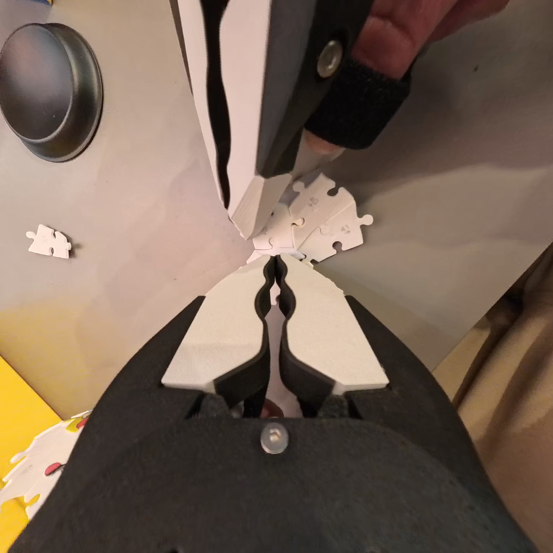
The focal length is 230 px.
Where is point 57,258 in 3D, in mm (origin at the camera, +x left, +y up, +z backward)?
(181, 15, -192)

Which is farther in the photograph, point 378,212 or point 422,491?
point 378,212

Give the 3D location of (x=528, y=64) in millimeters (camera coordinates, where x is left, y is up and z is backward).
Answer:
(-115, 97, -106)

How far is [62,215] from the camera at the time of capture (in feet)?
0.608

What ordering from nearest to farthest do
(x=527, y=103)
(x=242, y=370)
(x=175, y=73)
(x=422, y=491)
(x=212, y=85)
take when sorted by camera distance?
(x=422, y=491) < (x=242, y=370) < (x=212, y=85) < (x=527, y=103) < (x=175, y=73)

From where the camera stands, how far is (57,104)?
0.158 m

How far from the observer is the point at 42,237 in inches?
7.46

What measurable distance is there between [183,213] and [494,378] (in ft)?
0.738

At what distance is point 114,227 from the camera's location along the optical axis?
17.5 cm

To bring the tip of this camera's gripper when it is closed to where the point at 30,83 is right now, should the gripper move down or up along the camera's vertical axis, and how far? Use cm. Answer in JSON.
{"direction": "up", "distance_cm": 12.3}

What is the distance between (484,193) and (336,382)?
12.5cm

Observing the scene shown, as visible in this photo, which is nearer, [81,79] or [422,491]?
[422,491]

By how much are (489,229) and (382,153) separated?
0.067 m

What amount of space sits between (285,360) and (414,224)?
0.346ft

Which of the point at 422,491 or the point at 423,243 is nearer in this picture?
the point at 422,491

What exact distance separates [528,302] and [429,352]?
0.221 feet

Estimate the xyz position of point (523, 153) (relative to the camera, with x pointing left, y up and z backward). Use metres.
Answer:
(-0.118, 0.059, -0.111)

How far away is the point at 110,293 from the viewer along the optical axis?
0.184 m

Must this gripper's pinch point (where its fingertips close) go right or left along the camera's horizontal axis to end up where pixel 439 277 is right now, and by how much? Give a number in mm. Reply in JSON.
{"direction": "right", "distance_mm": 89}

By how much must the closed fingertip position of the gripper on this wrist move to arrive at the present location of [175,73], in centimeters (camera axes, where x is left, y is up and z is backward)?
(6.4, 11.9, -0.5)

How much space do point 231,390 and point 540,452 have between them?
18.0 cm

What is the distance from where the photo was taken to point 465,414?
14.8 centimetres

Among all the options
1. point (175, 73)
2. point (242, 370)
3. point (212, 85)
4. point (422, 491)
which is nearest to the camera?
point (422, 491)

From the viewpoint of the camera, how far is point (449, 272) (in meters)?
0.125

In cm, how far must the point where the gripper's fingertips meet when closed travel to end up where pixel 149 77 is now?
14.7

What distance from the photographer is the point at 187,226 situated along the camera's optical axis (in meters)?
0.160

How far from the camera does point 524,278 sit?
13.6 centimetres
